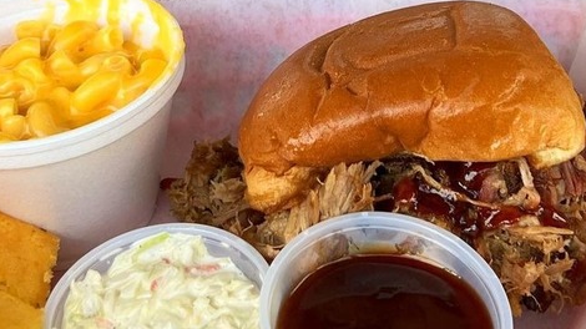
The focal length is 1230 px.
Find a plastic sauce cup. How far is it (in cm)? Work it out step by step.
Location: (383, 242)
Edge pixels: (271, 267), (513, 324)
Size in pixels = √((513 - 271)² + (324 - 267)²) = 249 px
Physical size ≈ 6.8 cm
Depth = focal length × physical size / size in pixels = 1230 × 6.8 / 249 = 33.6 cm
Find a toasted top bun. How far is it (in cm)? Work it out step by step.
Location: (409, 99)
Edge pixels: (240, 128), (566, 74)
Size in pixels = √((566 - 240)² + (128 - 74)²) = 330 px
Physical size ≈ 8.8 cm
Depth = focal length × physical size / size in pixels = 1230 × 8.8 / 330 = 32.8 cm
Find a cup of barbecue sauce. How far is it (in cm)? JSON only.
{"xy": [387, 319], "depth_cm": 31.7}
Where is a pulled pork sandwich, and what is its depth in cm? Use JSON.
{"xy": [425, 147], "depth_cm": 32.8}
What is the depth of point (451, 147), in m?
0.32
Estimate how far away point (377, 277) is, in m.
0.33
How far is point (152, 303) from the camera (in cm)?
33.0
